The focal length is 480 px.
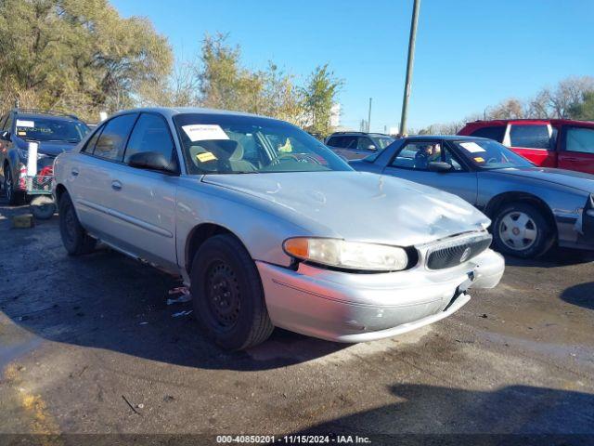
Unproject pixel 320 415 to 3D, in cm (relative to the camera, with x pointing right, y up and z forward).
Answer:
(12, -96, 237)

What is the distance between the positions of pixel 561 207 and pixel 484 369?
291 cm

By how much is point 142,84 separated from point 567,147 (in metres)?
25.1

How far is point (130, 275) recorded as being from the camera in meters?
4.48

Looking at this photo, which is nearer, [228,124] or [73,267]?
[228,124]

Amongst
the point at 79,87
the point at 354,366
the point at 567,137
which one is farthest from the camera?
the point at 79,87

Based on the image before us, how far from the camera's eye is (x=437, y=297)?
2664 millimetres

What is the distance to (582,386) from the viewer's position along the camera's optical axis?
2713 millimetres

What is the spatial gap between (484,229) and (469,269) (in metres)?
0.40

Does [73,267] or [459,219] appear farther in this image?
[73,267]

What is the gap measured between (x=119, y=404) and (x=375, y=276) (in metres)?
1.48

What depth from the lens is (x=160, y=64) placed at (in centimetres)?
2823

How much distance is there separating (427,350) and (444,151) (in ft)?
12.4

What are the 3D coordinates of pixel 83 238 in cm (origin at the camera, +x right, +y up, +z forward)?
(-221, -16, 490)

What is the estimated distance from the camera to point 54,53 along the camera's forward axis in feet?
79.3

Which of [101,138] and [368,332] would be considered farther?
[101,138]

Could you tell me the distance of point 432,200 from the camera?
3.26 m

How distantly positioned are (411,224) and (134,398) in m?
1.79

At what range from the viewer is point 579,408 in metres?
2.49

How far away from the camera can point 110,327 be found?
334cm

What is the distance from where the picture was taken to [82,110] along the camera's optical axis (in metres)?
25.9

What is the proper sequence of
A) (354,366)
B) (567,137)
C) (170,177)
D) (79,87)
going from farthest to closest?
(79,87)
(567,137)
(170,177)
(354,366)

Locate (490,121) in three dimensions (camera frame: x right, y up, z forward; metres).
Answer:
(3.62, 1.90, 8.88)
